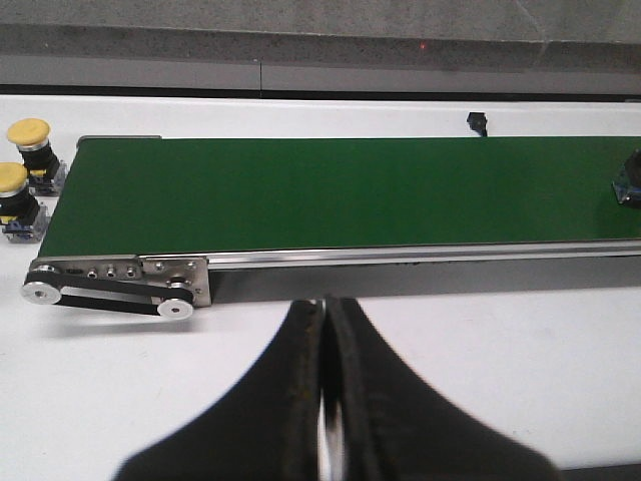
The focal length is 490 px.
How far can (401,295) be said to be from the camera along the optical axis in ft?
1.52

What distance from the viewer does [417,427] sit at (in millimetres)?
66

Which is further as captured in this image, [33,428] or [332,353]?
[33,428]

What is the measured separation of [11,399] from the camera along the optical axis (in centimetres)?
37.0

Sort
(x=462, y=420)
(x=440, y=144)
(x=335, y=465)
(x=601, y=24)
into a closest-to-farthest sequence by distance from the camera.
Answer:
(x=462, y=420) → (x=335, y=465) → (x=440, y=144) → (x=601, y=24)

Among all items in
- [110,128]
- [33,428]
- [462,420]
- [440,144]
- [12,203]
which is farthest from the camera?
[110,128]

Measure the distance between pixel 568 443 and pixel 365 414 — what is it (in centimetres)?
38.2

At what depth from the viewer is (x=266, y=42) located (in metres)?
0.62

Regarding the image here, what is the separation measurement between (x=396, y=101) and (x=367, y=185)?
0.28 meters

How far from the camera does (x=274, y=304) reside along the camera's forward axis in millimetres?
446

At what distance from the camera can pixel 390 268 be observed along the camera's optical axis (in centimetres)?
48.5

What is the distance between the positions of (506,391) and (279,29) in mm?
475

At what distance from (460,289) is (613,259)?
169 mm

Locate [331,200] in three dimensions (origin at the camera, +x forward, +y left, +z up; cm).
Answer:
(44.5, -0.9, 1.6)

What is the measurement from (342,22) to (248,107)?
163 millimetres

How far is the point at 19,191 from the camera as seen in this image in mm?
439

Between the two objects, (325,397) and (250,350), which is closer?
(325,397)

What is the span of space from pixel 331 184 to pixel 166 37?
0.31m

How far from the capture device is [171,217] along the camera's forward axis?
1.368 ft

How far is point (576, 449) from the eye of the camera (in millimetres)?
372

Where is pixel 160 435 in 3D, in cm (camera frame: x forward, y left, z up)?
(35.9, 11.6, -15.7)

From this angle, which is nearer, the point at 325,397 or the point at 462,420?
the point at 462,420

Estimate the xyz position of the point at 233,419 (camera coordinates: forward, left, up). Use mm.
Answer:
(67, 12, -27)
